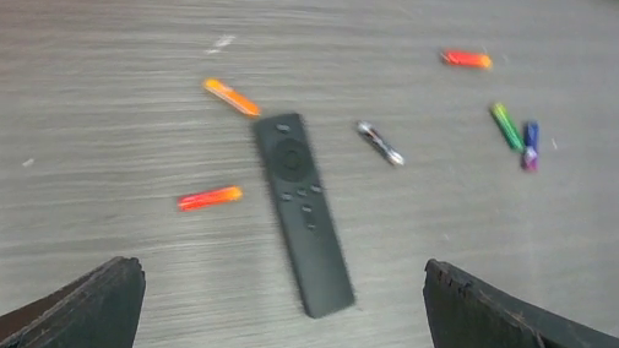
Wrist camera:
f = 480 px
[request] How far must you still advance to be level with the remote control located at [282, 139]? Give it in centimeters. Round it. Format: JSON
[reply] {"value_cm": 19}
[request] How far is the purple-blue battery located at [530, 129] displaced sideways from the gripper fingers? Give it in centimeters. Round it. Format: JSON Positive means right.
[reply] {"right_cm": 21}
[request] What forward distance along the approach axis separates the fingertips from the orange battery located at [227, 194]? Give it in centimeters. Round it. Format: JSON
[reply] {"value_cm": 15}
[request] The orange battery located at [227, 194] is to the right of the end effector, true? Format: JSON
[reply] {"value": false}
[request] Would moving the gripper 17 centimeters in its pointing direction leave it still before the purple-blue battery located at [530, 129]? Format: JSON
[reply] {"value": true}
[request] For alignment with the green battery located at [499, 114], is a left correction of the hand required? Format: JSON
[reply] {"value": false}
